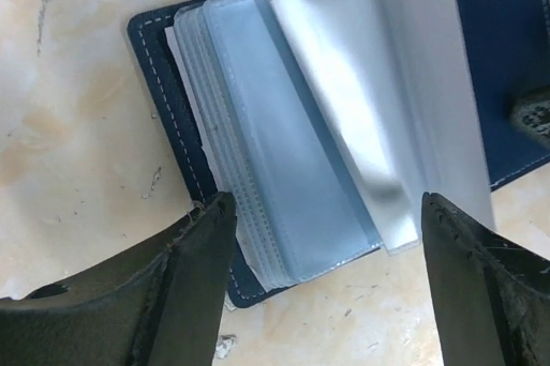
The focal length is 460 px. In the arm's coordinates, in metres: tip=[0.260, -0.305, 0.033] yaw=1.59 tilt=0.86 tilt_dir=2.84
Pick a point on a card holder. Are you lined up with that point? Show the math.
Card holder: pixel (522, 37)
Where the gripper would land, going straight down: (324, 204)
Offset right in the picture ≈ 0.092 m
Offset up in the picture ≈ 0.061 m
Picture right, in the arm's axes = (cos(yaw), sin(yaw)) = (cos(1.59), sin(1.59)) = (-0.019, 1.000)
Picture up, in the arm's axes = (-sin(yaw), cos(yaw)) = (-1.000, -0.019)
Move = offset right × picture right + offset up × picture up = 0.092 × (-0.019, 1.000) + 0.061 × (-1.000, -0.019) = (-0.063, 0.091) m
Target = tip + move = (0.260, -0.305) + (-0.063, 0.091) = (0.197, -0.214) m
Length of the move = √((-0.063)² + 0.091²) = 0.111 m
Lined up (within 0.02 m)? 0.111 ≥ 0.02, so no
